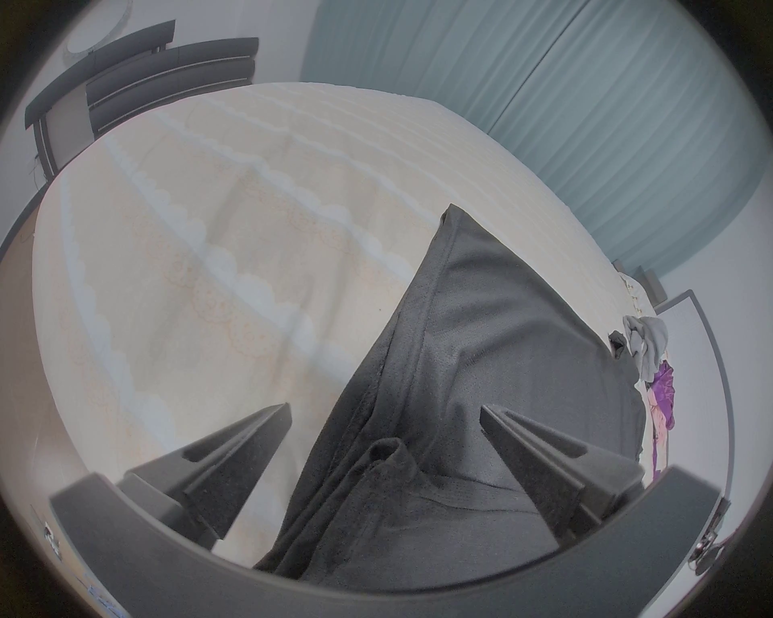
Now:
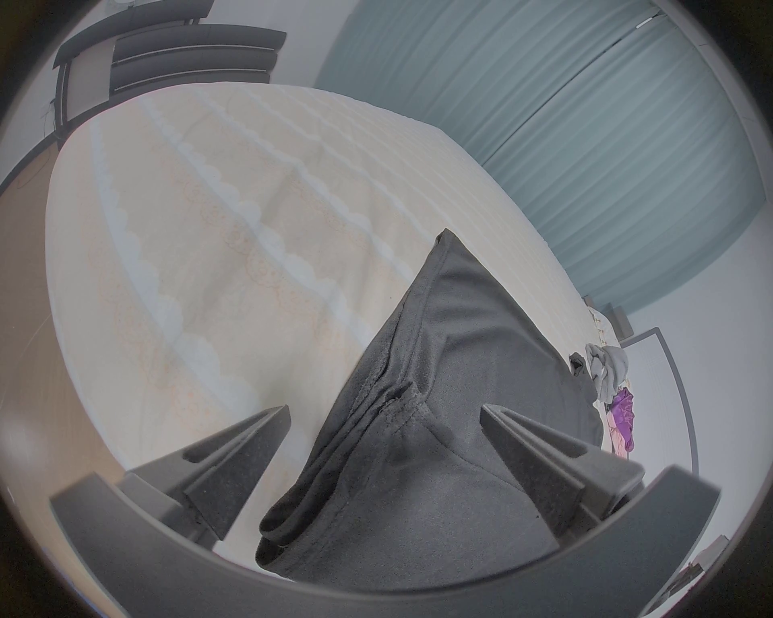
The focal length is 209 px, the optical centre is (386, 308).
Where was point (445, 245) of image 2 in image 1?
[451, 225]
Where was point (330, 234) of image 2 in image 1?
[294, 238]
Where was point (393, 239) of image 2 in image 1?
[381, 228]
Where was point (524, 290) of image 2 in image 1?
[553, 265]
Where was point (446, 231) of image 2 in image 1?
[452, 207]
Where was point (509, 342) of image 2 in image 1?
[542, 337]
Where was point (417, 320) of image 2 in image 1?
[418, 334]
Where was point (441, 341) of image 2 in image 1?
[451, 357]
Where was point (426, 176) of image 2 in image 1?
[423, 149]
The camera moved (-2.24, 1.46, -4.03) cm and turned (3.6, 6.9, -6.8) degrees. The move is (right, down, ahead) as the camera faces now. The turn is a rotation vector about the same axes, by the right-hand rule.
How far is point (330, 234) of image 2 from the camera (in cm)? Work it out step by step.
In image 1: (294, 238)
Lens distortion: small
Corrected for the turn = (294, 238) rotated by (-3.6, -6.9, 6.8) degrees = (273, 236)
Shift in x = 273 - 330 = -57 px
Pixels from centre = 273 - 386 = -113 px
Depth = (focal length * move right - pixels from centre * move ahead) / shift = (209 * (-2.24) - (-113) * (-4.03)) / (-57) = (-468.16 - 455.39) / (-57) = -923.55 / (-57) = 16.2 cm
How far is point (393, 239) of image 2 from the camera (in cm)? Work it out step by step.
In image 1: (381, 228)
Lens distortion: small
Corrected for the turn = (381, 228) rotated by (-3.6, -6.9, 6.8) degrees = (365, 241)
Shift in x = 365 - 393 = -28 px
Pixels from centre = 365 - 386 = -21 px
Depth = (focal length * move right - pixels from centre * move ahead) / shift = (209 * (-2.24) - (-21) * (-4.03)) / (-28) = (-468.16 - 84.63) / (-28) = -552.79 / (-28) = 19.7 cm
